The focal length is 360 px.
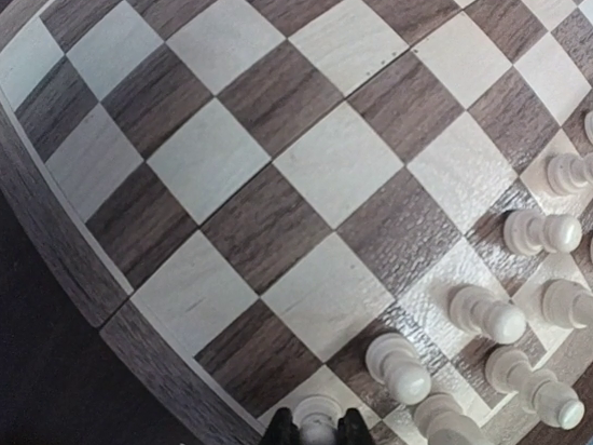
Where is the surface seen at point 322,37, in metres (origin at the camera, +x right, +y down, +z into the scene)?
(0.008, -0.062, 0.111)

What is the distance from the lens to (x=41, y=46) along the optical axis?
11.0 centimetres

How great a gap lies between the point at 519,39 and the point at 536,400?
12.7 centimetres

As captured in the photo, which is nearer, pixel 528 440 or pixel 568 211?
pixel 568 211

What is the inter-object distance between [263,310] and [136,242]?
0.153 ft

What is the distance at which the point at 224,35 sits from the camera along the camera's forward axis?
0.111 metres

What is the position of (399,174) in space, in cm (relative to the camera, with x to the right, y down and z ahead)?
(3.2, -1.5, 11.0)

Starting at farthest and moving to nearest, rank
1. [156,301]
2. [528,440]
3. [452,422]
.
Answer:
[528,440]
[156,301]
[452,422]

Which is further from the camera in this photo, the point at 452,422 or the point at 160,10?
the point at 160,10

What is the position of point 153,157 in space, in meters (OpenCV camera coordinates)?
(-0.046, -0.021, 0.110)

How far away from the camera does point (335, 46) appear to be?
11.1 cm

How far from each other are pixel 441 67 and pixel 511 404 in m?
0.125

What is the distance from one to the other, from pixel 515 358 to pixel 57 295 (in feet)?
0.605

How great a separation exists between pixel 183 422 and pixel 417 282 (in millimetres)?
93

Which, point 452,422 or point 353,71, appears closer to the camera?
point 452,422

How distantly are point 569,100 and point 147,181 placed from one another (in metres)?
0.159

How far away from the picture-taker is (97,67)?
111 millimetres

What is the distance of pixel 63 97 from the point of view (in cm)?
11.0

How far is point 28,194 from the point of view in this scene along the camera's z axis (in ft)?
0.362

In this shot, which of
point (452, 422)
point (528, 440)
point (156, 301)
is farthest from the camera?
point (528, 440)

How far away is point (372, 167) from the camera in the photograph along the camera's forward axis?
0.360ft

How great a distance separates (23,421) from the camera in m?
0.136

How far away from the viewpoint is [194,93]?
4.35 inches
